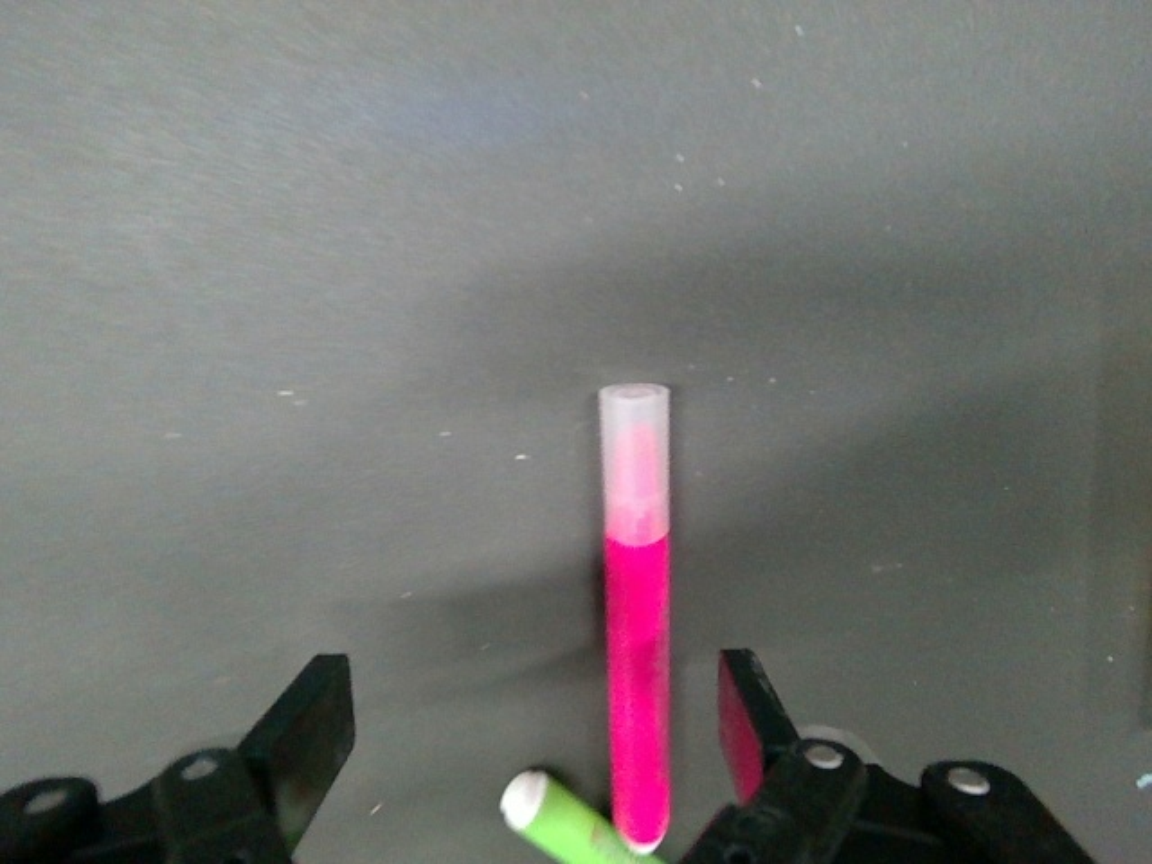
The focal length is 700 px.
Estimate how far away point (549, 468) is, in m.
0.17
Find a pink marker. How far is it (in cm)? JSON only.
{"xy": [634, 409], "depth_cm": 16.4}
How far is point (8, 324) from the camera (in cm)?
15.5
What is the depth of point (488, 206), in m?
0.15
